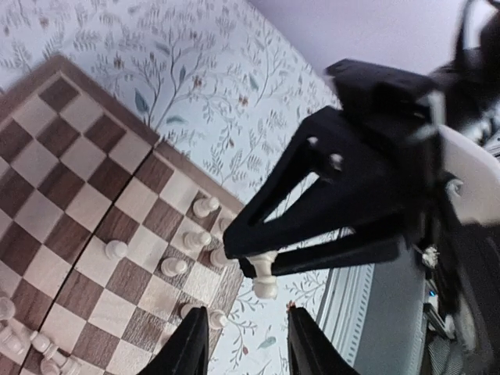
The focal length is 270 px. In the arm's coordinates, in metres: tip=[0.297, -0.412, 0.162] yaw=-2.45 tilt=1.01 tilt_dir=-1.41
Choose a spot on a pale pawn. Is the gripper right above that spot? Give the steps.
Pale pawn: at (195, 241)
Spot straight below the gripper: (145, 296)
Offset right in the picture ≈ 0.040 m
Offset up in the picture ≈ 0.050 m
Picture right, in the arm's axes = (cos(yaw), sin(yaw)) = (cos(-2.45), sin(-2.45)) = (-0.770, -0.638)
Picture up, in the arm's axes = (-sin(yaw), cos(yaw)) = (0.638, -0.770)
Move = offset right × picture right + offset up × picture up = 0.040 × (-0.770, -0.638) + 0.050 × (0.638, -0.770) = (0.001, -0.064) m
Target = tip + move = (0.297, -0.412) + (0.001, -0.064) = (0.298, -0.476) m
Length of the move = √(0.001² + (-0.064)²) = 0.064 m
Lined up (within 0.02 m)? 0.064 ≥ 0.02, so no
